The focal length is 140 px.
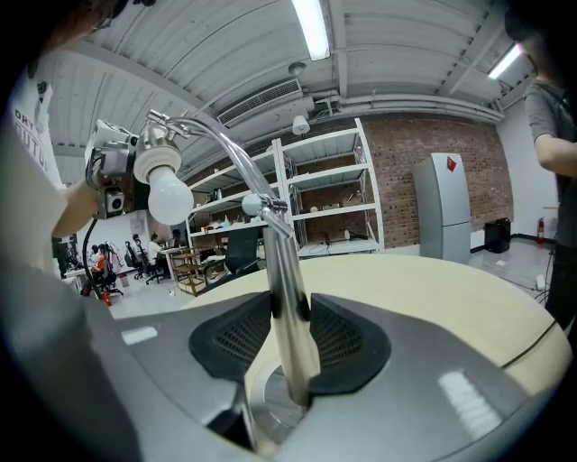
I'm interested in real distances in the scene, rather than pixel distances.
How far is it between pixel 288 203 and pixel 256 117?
135.9 cm

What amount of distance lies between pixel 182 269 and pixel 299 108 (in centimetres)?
320.2

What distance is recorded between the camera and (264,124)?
173.8 cm

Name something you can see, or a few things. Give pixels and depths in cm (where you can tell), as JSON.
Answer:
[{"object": "lamp stem", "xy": [290, 316], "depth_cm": 9.6}, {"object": "white bulb", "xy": [170, 194]}]

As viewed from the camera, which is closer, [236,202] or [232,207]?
[236,202]

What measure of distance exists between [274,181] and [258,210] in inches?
86.70

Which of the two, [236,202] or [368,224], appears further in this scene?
[236,202]

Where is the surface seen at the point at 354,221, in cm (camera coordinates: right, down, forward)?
(91.3, -9.2, 186.3)

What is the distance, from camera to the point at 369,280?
406 millimetres

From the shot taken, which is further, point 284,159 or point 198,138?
point 198,138

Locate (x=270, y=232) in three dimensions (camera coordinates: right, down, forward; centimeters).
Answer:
(-1.6, 0.3, 10.1)

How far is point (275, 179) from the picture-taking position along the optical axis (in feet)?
7.045

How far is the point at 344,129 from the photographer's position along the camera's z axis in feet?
5.736

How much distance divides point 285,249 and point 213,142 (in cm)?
317.8

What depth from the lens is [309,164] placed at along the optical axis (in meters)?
1.961

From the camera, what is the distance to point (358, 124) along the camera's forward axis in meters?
1.140

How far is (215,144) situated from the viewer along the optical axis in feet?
7.693

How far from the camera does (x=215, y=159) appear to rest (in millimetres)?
2401
